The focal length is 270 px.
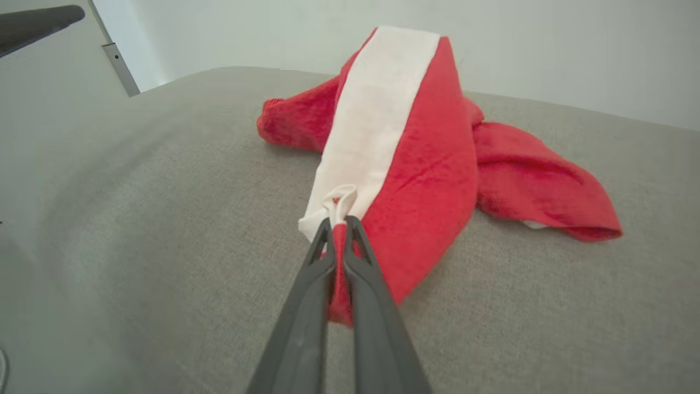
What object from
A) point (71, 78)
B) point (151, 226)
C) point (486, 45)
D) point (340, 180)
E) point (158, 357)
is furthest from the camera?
point (71, 78)

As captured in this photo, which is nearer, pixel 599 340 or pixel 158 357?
pixel 599 340

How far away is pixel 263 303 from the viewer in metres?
0.170

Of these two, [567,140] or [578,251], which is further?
[567,140]

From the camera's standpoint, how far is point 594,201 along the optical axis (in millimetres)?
166

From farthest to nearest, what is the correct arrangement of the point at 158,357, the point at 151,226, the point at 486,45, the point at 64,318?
1. the point at 486,45
2. the point at 151,226
3. the point at 64,318
4. the point at 158,357

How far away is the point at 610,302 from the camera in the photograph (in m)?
0.145

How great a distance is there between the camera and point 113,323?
0.173 meters

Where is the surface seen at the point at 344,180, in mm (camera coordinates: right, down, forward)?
(-3, -18, 127)

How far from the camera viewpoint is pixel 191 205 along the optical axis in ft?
0.787

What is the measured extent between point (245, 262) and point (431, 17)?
23.33 inches

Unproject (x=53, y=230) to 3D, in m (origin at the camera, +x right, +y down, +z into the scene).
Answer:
(-0.286, 0.013, 0.245)

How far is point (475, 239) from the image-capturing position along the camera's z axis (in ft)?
0.593

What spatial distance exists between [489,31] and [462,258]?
20.86 inches

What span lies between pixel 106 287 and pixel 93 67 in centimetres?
113.8

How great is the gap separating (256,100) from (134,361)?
34.3cm

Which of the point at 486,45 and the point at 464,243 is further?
the point at 486,45

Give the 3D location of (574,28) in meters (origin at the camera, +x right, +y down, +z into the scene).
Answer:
(0.380, -0.320, 0.433)

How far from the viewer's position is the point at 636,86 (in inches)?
17.15

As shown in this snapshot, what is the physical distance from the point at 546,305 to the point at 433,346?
69 millimetres

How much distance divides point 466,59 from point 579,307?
1.809 feet

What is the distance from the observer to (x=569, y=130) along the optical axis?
0.267 metres

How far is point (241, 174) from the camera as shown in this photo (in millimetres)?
259
